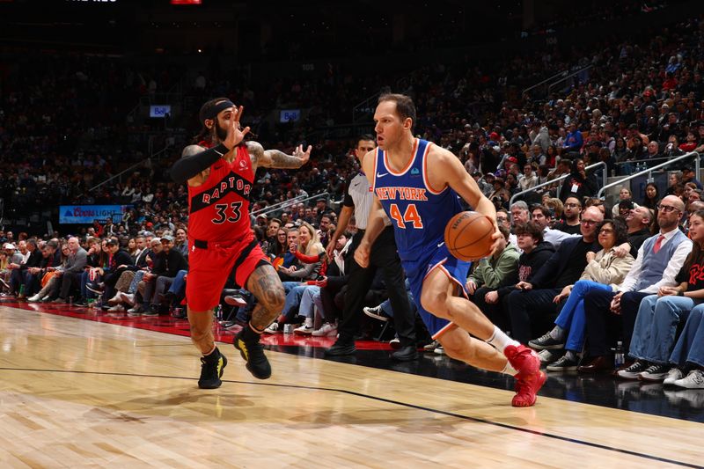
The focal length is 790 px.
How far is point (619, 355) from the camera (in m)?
6.812
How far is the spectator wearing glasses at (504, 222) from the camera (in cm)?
797.7
